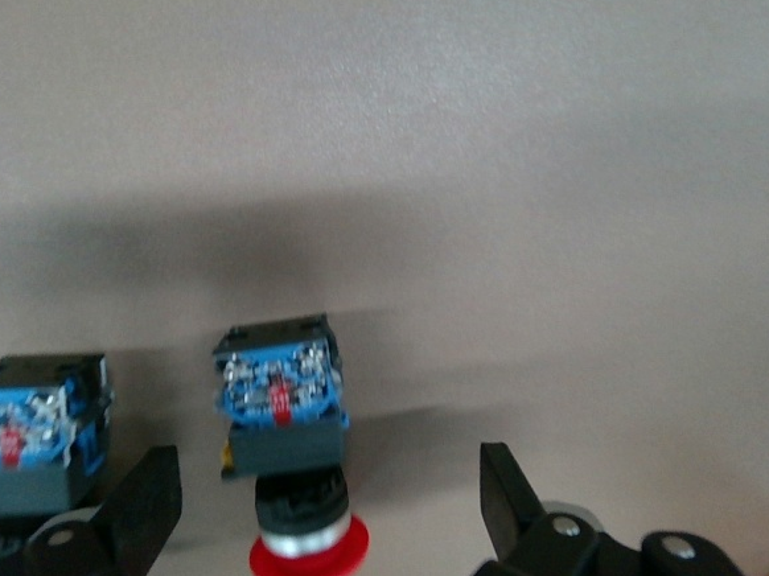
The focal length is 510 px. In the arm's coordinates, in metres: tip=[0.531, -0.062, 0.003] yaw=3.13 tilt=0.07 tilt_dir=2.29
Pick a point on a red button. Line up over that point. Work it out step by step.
Red button: pixel (295, 490)
Going straight down, the gripper lands at: (329, 453)
Offset right in the picture ~ -0.011 m
Offset up in the picture ~ -0.006 m
Picture right, in the arm's axes = (cos(yaw), sin(yaw)) = (cos(3.13), sin(3.13)) = (-1.000, 0.012)
Picture up, in the arm's axes = (-sin(yaw), cos(yaw)) = (-0.012, -1.000)
Move = offset right * picture right + offset up * picture up = -0.011 * (-1.000, 0.012) + (-0.006) * (-0.012, -1.000) = (0.011, 0.006) m
New position = tip + move = (0.531, -0.062) + (0.011, 0.006) = (0.542, -0.056) m
Distance to move = sqrt(0.011**2 + 0.006**2) = 0.013 m
Already lined up (within 0.02 m)? 0.013 < 0.02, so yes
